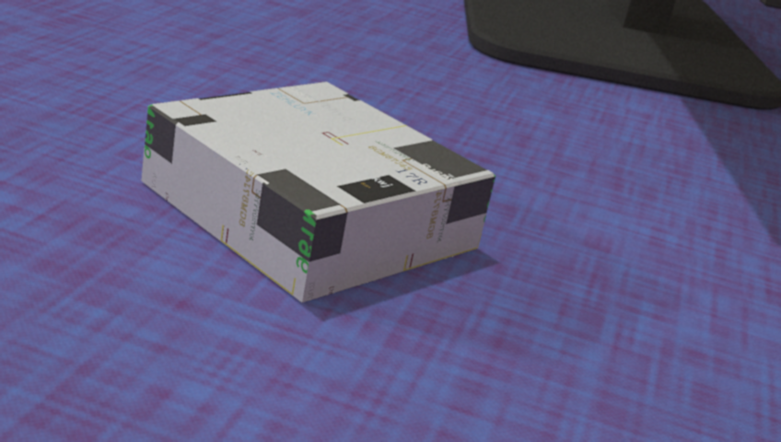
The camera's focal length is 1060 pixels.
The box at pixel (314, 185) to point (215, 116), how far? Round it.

Estimated: 5 cm.

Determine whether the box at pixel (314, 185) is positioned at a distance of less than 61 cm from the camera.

yes

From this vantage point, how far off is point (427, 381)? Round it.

It's roughly 27 cm from the lens.

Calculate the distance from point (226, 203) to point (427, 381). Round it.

Looks like 8 cm.

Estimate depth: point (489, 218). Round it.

It's about 36 cm away.

